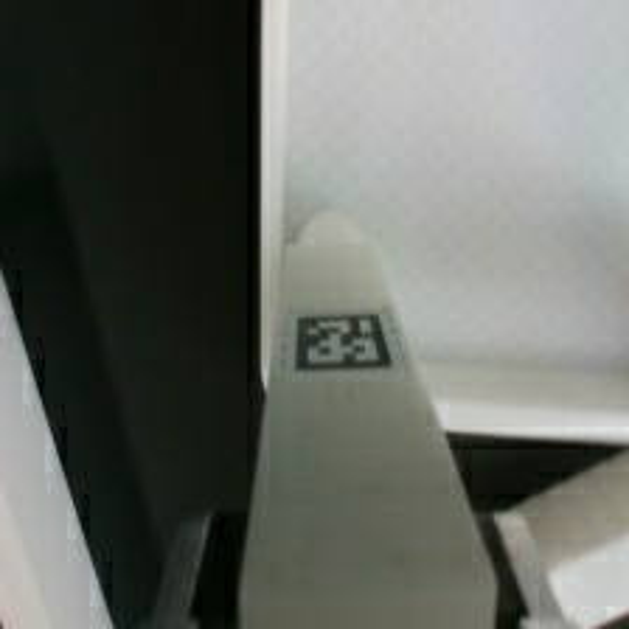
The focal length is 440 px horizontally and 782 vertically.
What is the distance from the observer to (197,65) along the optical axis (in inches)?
6.77

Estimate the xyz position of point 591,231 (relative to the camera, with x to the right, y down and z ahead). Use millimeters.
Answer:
(110, -18, 180)

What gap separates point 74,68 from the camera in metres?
0.173

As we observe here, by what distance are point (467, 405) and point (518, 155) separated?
2.37 inches

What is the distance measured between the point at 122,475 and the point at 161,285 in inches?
2.18

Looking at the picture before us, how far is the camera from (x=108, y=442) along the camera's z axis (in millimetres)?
199

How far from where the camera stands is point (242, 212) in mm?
181

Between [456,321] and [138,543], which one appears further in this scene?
[138,543]

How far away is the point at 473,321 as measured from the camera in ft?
0.610

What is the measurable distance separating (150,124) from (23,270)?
6.6cm

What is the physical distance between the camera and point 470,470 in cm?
19.8

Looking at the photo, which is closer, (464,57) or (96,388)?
(464,57)

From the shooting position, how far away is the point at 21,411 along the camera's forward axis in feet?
0.615

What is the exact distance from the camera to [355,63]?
6.73 inches

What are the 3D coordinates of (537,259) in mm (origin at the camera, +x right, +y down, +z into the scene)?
(89, -11, 182)

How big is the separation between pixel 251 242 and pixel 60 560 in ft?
0.378

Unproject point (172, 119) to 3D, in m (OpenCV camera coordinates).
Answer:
(-0.058, -0.042, 0.175)

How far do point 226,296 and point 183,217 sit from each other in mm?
25

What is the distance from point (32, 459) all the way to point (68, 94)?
88mm

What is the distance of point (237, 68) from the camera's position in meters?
0.172

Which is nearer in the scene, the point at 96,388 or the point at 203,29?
the point at 203,29
